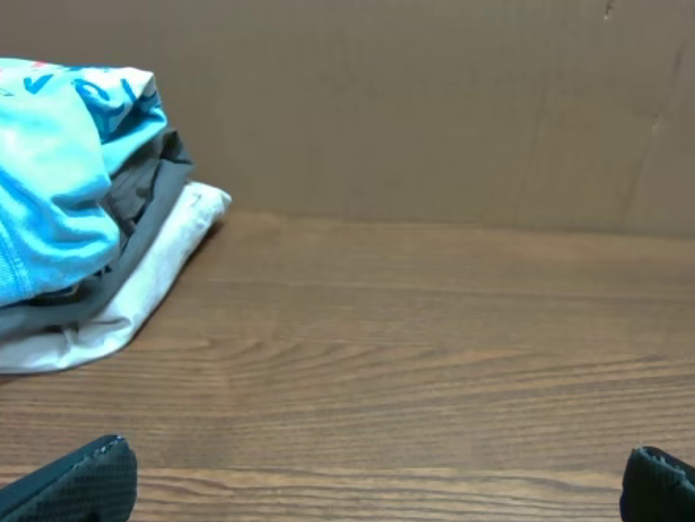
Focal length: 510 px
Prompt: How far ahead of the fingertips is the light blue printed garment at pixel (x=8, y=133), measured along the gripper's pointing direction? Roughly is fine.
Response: About 10 in

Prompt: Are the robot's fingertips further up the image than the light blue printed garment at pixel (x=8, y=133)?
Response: No

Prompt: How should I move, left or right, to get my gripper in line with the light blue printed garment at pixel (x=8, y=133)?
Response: Left

